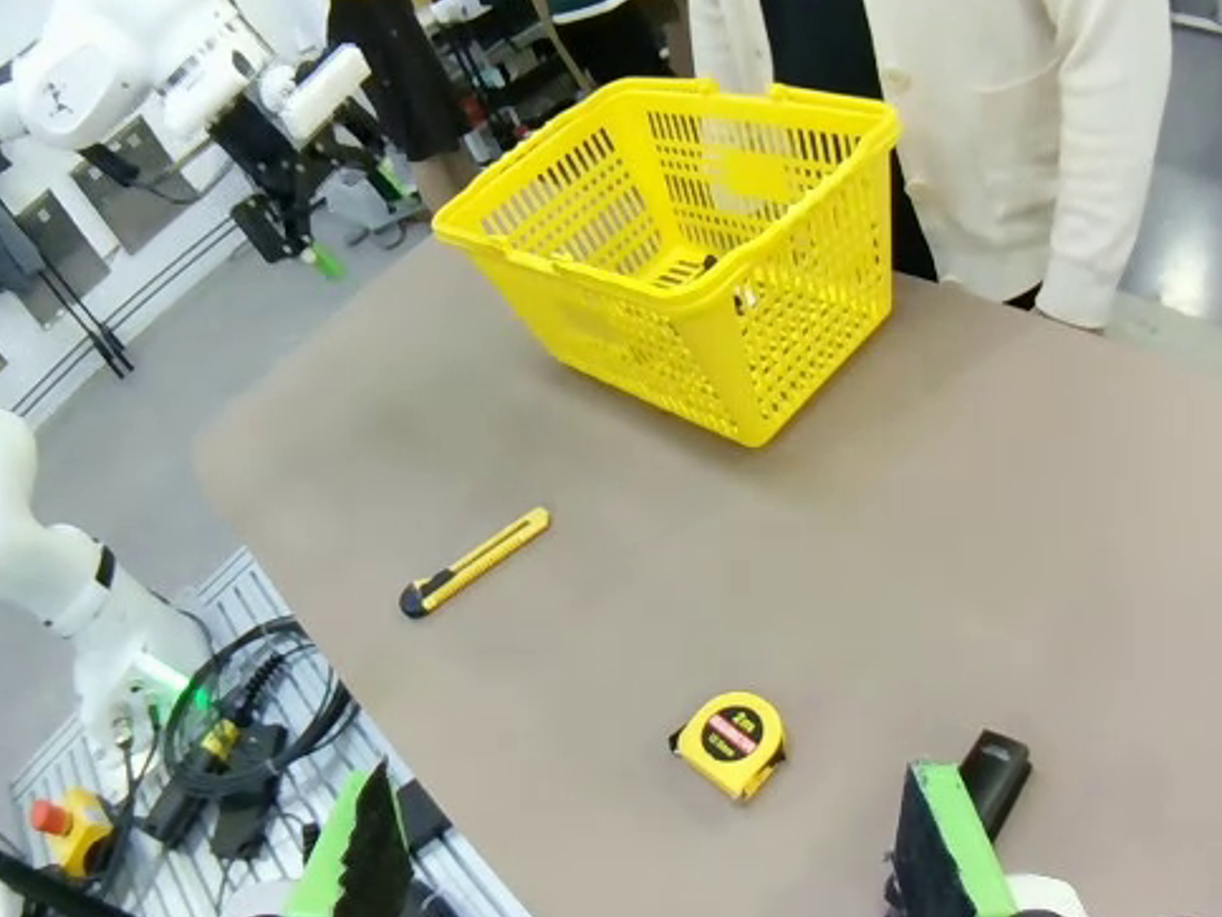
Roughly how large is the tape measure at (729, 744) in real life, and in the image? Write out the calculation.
Actual size: about 5.8 cm
Edges: (705, 775), (766, 701)
Apparent size = sqrt((766 - 705)^2 + (775 - 701)^2) = 96 px
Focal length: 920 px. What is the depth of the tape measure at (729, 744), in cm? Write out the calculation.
Depth = focal length * actual size / apparent size = 920 * 5.8 / 96 = 55.6 cm
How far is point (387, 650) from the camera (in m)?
0.72
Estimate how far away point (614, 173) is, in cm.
86.6
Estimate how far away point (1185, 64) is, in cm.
241.9
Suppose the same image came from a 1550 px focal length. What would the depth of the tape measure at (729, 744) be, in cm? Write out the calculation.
Depth = focal length * actual size / apparent size = 1550 * 5.8 / 96 = 93.6 cm
